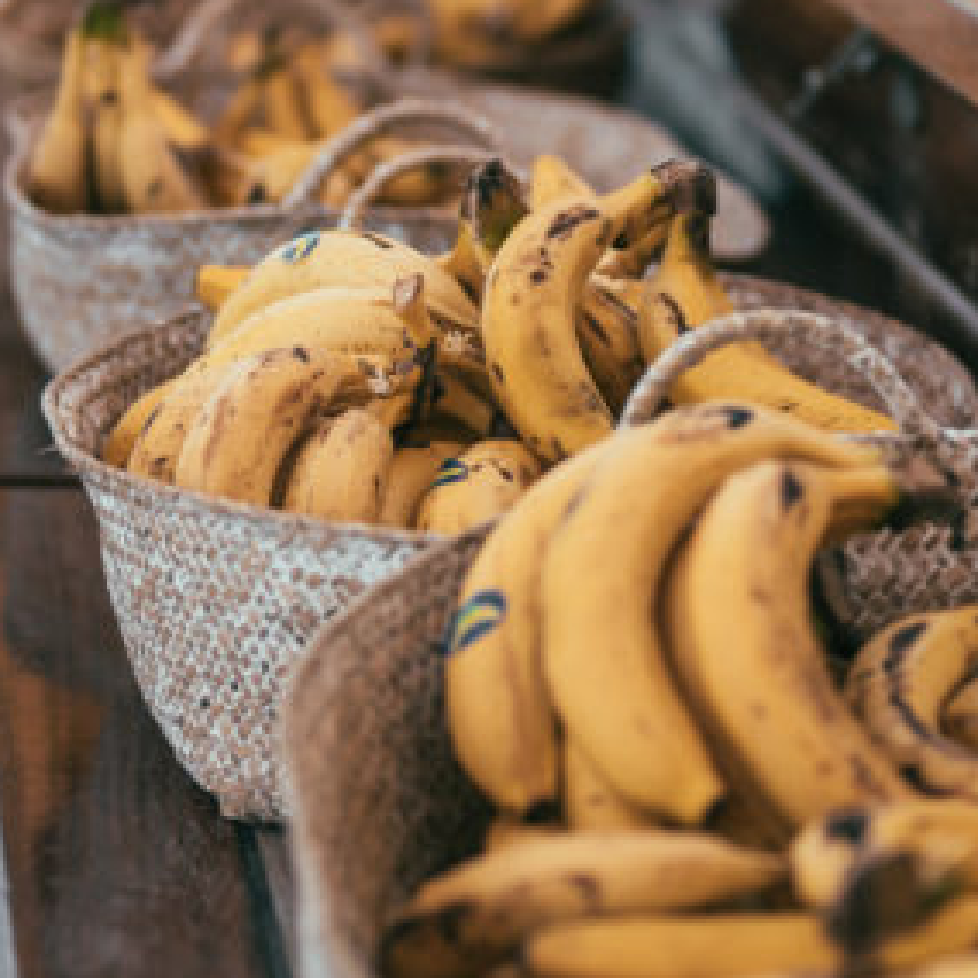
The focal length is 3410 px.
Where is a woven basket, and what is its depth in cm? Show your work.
Location: (297, 566)
Endpoints: (118, 607), (938, 346)
Apparent span = sqrt((938 - 118)^2 + (607 - 346)^2) = 861 px
Real span ≈ 35.7 cm
Distance from the camera = focal length * real span / apparent span = 3410 * 35.7 / 861 = 141.4 cm
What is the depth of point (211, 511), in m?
1.38
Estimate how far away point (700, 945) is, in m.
1.14
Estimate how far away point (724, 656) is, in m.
1.22
